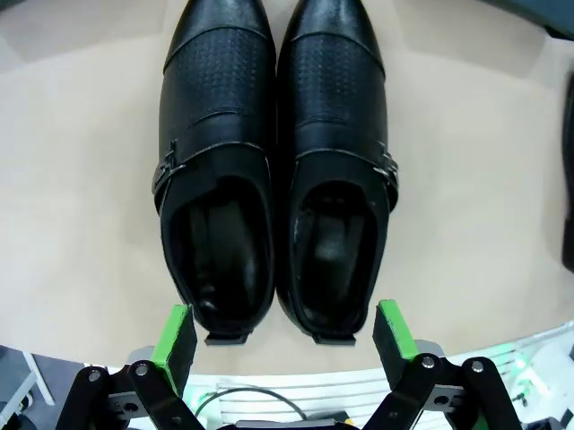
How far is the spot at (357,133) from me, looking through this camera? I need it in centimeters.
Looks like 18.5 centimeters.
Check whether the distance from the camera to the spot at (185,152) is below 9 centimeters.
No
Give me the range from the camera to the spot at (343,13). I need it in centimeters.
About 20.2 centimeters from the camera.
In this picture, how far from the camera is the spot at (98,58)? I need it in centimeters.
Depth: 22.9 centimeters.
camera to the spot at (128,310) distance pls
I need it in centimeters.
The camera is 28.2 centimeters from the spot at (128,310).
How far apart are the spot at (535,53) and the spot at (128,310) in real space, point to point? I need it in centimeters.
Estimated: 52.1 centimeters.
